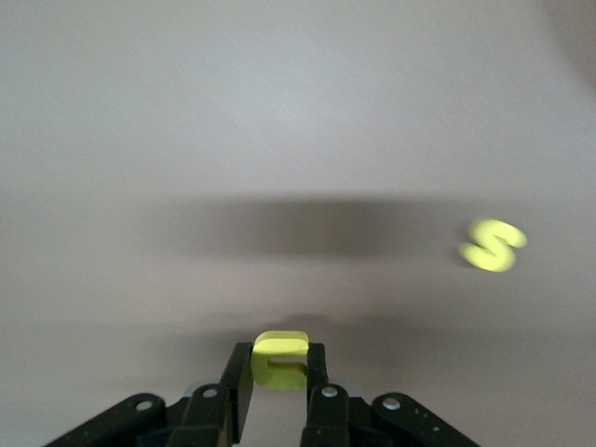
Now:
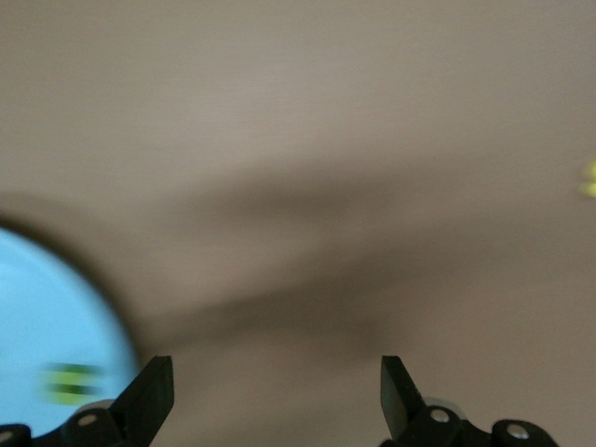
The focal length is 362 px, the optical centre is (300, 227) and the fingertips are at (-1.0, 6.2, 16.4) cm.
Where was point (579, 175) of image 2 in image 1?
[463, 231]
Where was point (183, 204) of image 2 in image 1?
out of view
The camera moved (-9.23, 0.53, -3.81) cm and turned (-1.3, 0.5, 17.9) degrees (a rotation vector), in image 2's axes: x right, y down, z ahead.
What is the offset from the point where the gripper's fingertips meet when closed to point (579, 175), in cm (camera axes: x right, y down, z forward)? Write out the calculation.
Match in image 1: (463, 231)
Lens distortion: small
With the camera's turn undone = (463, 231) rotated by (1.3, -0.5, -17.9) degrees = (452, 173)
Disparity in x = 452 − 579 = -127 px
Pixels from centre = 452 − 300 = 152 px
Depth = (focal length × move right − pixels from centre × move ahead) ÷ disparity = (362 × (-9.23) − 152 × (-3.81)) ÷ (-127) = (-3341.26 − (-579.12)) ÷ (-127) = -2762.14 ÷ (-127) = 21.7 cm
Right of the camera ≈ 16.9 cm
Down from the camera ≈ -3.2 cm
Offset = (right, down, depth) − fingertips = (16.9, -3.2, 21.7) − (-1.0, 6.2, 16.4) = (17.9, -9.4, 5.3) cm
Between the fingers? no
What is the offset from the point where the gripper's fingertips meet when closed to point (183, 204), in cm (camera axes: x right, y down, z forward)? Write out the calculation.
Match in image 1: out of view, so can't triangulate
Depth ≈ 20.8 cm
Right of the camera = (x − centre x) × depth ÷ focal length = (183 − 300) × 20.8 ÷ 362 = -6.7 cm
Down from the camera = (y − centre y) × depth ÷ focal length = (204 − 227) × 20.8 ÷ 362 = -1.3 cm
Offset = (right, down, depth) − fingertips = (-6.7, -1.3, 20.8) − (-1.0, 6.2, 16.4) = (-5.7, -7.5, 4.4) cm
Between the fingers? no
